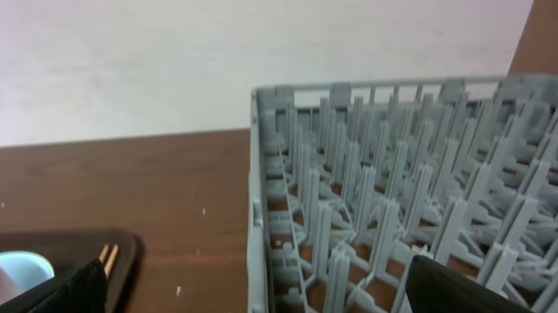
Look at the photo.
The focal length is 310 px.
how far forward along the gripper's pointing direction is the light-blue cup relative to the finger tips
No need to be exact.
0.14 m
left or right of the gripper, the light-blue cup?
left
